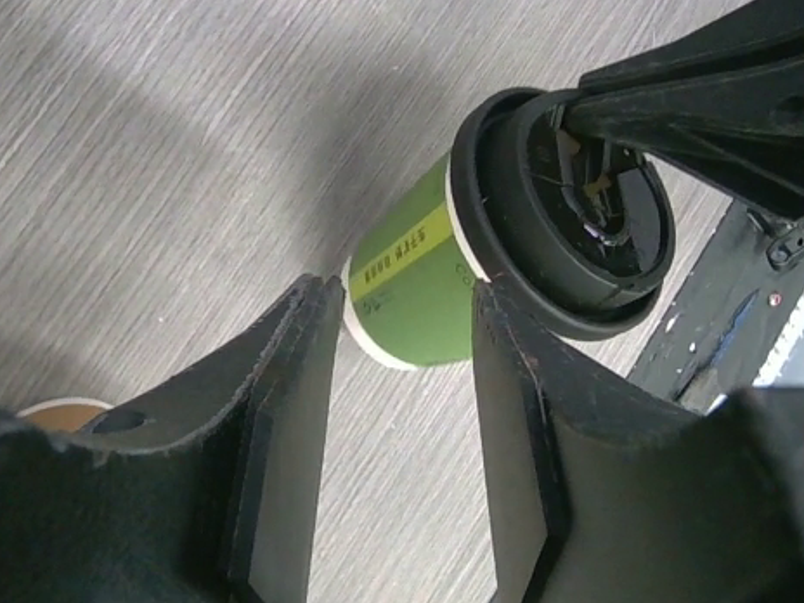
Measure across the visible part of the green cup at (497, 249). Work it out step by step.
Actual size ≈ 7.9 cm
Opposite edges: (417, 180), (599, 338)
Size in pixels = √((599 − 417)² + (338 − 180)²) = 241 px
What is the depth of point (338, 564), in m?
0.333
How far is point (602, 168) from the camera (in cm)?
22.3
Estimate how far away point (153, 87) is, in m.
0.260
